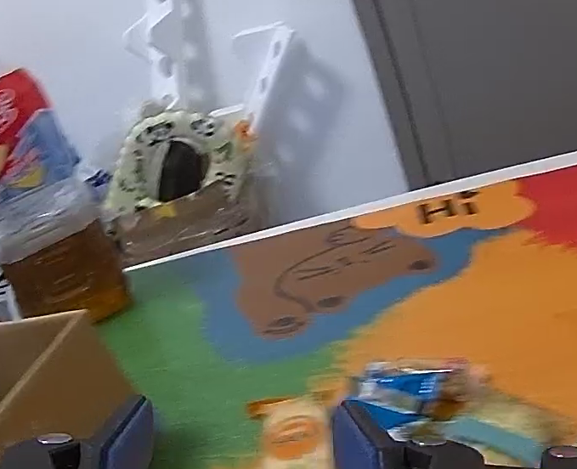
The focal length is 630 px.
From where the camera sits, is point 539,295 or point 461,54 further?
point 461,54

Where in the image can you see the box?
(19, 370)

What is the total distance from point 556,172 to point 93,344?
16.40 inches

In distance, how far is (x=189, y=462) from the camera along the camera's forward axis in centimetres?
35.3

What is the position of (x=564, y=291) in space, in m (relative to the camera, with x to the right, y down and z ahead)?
(0.179, 0.035, 0.382)

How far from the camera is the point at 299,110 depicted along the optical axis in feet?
6.503

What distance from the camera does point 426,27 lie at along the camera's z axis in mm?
1815

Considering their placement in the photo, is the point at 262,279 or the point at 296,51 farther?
the point at 296,51

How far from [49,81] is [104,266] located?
1691mm

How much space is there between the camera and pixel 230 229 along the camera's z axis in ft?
6.017

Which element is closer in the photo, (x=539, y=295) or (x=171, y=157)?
(x=539, y=295)

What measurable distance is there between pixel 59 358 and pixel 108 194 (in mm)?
1557

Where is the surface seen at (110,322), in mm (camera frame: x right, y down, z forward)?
(-160, 79, 555)

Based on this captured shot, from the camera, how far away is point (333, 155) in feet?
6.678

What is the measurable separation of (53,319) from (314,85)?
1685mm

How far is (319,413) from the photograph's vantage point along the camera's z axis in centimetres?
32.4

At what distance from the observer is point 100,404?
0.328 meters

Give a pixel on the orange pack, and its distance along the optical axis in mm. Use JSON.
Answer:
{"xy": [291, 454], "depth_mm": 300}

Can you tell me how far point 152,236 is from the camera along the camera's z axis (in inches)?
72.41
